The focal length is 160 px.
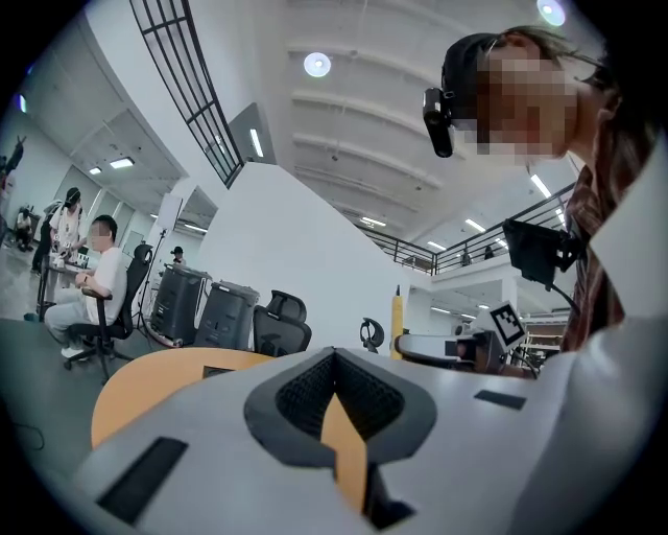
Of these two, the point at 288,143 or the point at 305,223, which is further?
the point at 288,143

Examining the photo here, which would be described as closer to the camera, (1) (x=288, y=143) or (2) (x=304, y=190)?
(2) (x=304, y=190)

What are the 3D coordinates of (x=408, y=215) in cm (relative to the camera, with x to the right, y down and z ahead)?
(341.2, -241.9, 659.8)

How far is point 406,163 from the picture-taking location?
4607mm

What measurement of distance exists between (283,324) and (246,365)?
354mm

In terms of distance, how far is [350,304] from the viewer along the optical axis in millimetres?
2592

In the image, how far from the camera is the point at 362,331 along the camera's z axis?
3.595 feet

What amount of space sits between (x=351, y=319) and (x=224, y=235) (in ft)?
9.18

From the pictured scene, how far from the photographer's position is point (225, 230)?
104.95 inches

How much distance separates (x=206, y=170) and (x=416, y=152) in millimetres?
5743

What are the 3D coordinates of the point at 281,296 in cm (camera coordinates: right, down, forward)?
(-36.1, 19.0, 104.6)

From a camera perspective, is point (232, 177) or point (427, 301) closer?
point (232, 177)

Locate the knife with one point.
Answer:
(397,324)

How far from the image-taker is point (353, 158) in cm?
492.4

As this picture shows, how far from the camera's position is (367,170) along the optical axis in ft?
17.22

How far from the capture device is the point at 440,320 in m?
5.83

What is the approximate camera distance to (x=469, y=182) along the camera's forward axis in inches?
147.18

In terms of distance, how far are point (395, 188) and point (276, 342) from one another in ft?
21.45
